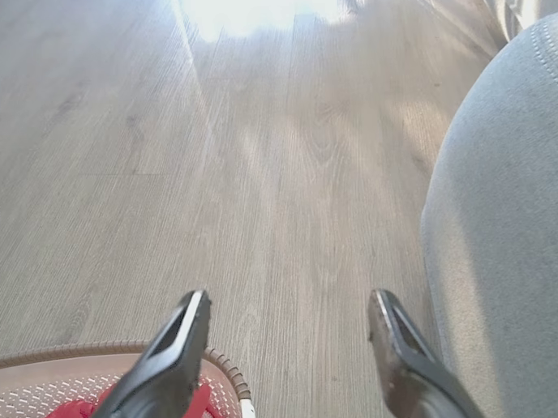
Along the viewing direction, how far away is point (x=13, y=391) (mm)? Around 352 millimetres
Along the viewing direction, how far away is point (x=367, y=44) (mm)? Around 973 millimetres
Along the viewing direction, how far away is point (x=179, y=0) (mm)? Around 1251 millimetres
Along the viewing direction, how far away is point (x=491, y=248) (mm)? Around 269 millimetres
